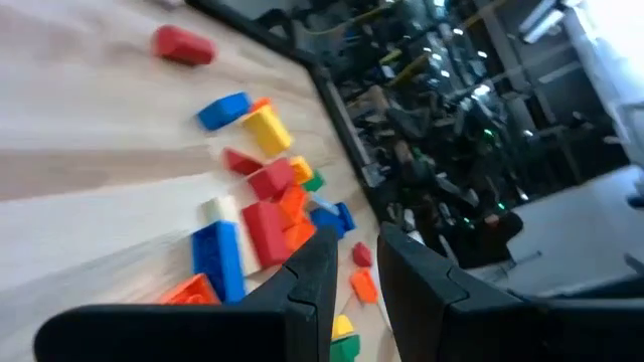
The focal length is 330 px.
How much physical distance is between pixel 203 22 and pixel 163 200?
0.295 m

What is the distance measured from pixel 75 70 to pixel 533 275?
4.669m

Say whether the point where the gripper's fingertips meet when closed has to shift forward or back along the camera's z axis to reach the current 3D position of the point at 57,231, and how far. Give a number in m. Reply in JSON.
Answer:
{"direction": "forward", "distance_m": 0.075}

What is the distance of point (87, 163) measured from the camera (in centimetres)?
21.7

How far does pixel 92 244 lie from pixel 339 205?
36.6 centimetres

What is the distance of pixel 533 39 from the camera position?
3516mm

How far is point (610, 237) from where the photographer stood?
11.485ft

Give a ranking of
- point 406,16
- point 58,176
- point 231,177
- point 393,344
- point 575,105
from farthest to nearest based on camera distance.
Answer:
point 406,16
point 575,105
point 393,344
point 231,177
point 58,176

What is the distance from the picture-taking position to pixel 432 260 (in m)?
0.076

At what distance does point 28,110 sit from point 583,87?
433.4 cm

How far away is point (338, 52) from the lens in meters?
4.540

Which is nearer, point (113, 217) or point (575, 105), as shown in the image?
point (113, 217)

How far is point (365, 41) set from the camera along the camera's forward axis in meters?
4.362

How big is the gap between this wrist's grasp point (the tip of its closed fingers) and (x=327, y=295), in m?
0.038

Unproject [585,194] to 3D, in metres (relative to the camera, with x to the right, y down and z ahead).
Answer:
(2.897, 0.115, 3.590)

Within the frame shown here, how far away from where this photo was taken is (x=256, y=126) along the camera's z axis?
16.69 inches

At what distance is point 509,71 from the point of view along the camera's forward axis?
12.011 ft

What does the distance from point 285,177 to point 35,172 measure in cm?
23.7

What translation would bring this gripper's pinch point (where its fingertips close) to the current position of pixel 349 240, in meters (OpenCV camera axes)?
(0.032, 0.079, 0.458)

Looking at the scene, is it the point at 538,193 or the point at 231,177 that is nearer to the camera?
the point at 231,177

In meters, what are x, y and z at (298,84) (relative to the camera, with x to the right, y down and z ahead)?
(-0.057, -0.210, 0.690)

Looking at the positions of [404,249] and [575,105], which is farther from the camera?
[575,105]

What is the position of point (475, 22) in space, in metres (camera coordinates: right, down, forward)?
(1.775, -1.910, 3.813)

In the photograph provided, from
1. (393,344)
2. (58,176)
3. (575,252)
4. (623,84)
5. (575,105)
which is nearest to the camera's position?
(58,176)

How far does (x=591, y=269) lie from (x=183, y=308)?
4732mm

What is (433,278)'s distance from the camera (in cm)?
6.8

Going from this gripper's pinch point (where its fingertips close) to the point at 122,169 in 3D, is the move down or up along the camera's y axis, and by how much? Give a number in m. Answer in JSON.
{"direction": "up", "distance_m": 0.030}
